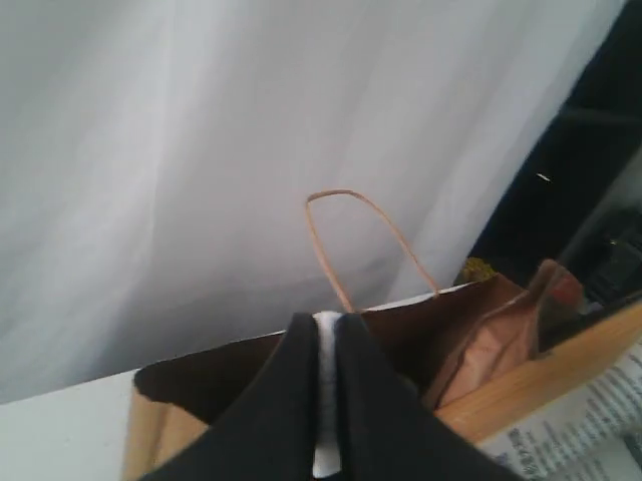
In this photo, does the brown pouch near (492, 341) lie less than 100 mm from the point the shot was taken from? No
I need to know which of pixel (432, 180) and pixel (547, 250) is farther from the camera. Pixel (547, 250)
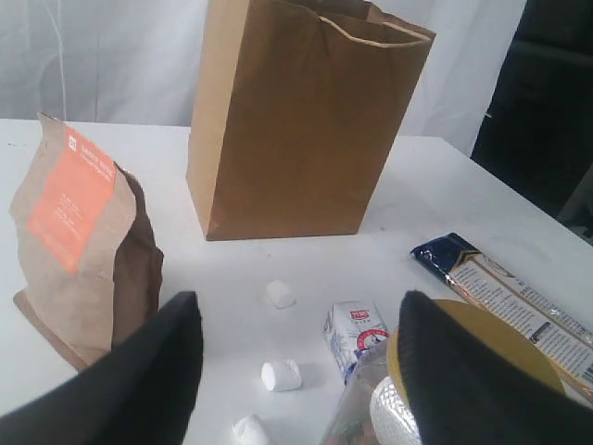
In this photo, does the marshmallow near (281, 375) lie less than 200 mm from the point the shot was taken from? No
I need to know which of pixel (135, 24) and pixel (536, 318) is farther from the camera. Pixel (135, 24)
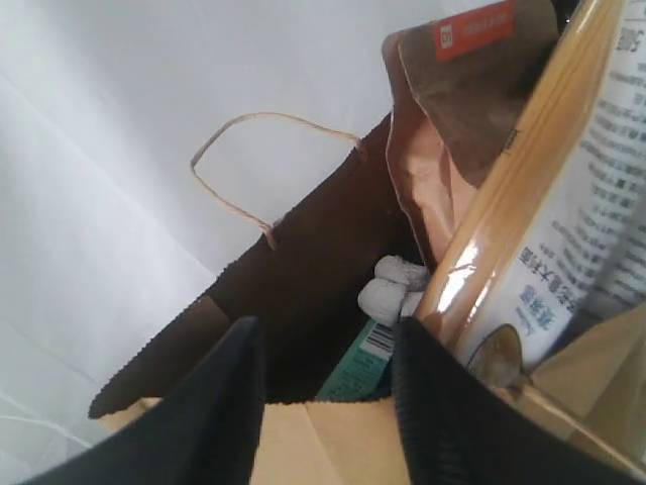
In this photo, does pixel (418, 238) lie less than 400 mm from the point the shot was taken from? Yes
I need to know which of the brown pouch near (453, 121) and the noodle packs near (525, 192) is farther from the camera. The brown pouch
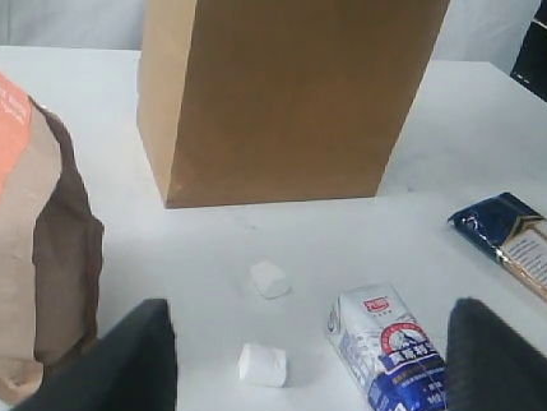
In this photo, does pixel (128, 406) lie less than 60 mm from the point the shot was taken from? No
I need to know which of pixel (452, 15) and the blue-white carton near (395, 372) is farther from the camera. Pixel (452, 15)
